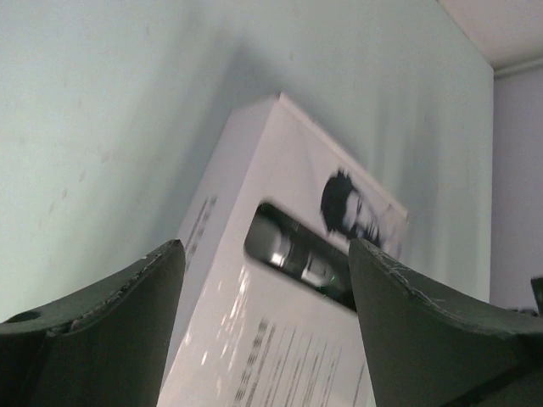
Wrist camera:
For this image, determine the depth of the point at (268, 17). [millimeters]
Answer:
348 millimeters
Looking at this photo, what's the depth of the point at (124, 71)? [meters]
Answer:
0.255 meters
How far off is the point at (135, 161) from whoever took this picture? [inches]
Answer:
10.1 inches
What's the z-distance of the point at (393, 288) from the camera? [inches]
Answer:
3.9 inches
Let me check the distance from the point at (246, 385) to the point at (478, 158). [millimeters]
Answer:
659 millimeters
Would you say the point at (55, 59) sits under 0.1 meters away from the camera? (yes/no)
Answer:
no
